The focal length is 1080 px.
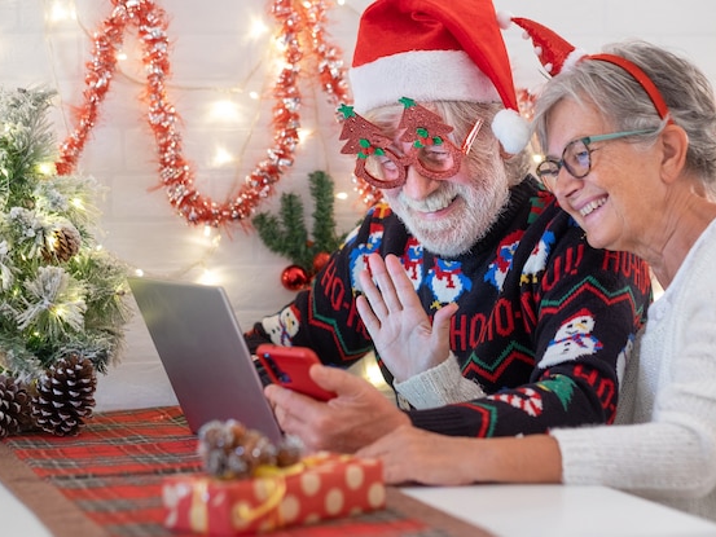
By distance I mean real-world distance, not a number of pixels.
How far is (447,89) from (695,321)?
729 millimetres

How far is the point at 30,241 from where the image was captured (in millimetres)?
2087

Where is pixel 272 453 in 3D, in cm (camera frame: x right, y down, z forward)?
(-9, 19, 111)

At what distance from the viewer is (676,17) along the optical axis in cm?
291

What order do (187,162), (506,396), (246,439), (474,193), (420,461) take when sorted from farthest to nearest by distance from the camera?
(187,162), (474,193), (506,396), (420,461), (246,439)

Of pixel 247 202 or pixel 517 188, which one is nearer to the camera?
pixel 517 188

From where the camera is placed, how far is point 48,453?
174 cm

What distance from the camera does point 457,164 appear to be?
2.02m

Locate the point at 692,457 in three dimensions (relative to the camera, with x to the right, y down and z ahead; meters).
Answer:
(0.44, 0.25, 1.42)

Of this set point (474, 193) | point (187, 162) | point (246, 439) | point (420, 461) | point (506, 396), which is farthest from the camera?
point (187, 162)

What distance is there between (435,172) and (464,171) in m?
0.06

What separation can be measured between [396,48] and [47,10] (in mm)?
914

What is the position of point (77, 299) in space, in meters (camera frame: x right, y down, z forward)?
(-0.55, 0.06, 2.12)

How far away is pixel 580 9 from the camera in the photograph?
9.36 ft

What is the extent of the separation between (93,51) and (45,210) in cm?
54

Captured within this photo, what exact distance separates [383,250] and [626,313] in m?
0.65

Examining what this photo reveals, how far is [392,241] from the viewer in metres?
2.29

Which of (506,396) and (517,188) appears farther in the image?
(517,188)

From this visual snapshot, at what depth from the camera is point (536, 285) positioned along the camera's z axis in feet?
6.42

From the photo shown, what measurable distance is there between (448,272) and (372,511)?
3.34ft

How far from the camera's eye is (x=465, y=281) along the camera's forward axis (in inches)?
84.1

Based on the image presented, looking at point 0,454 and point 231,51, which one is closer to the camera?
point 0,454

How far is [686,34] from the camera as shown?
2.91 m
